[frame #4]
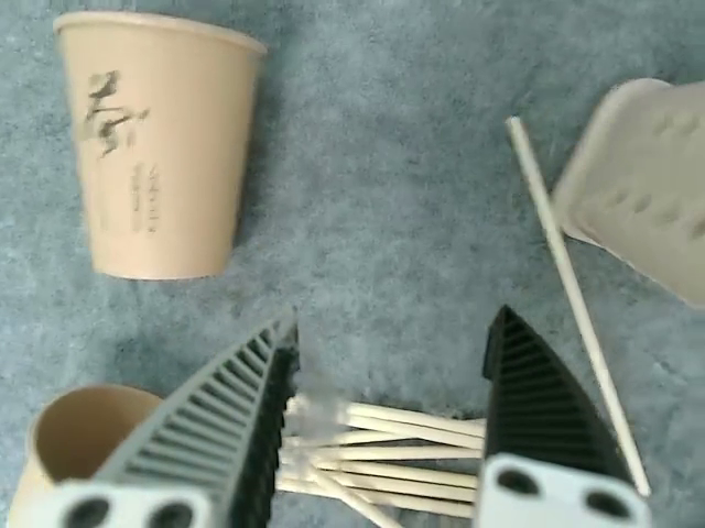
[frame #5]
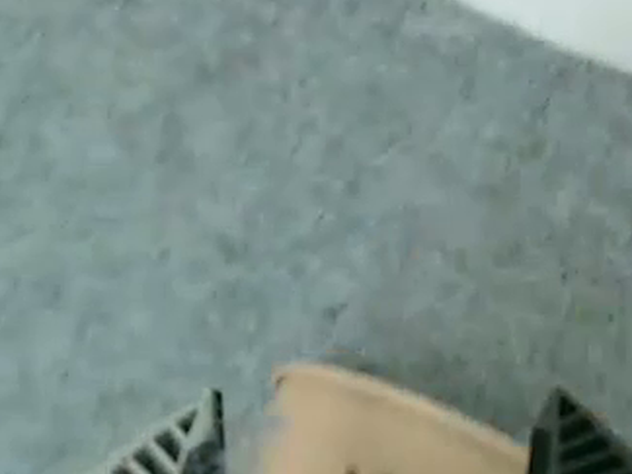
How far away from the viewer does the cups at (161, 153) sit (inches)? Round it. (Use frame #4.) 7
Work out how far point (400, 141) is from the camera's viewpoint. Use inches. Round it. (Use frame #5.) 9
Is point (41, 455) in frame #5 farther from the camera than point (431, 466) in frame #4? no
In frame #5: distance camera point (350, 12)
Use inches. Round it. 9
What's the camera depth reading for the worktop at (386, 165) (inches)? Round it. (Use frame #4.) 8
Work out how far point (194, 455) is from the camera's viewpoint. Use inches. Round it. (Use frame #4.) 3
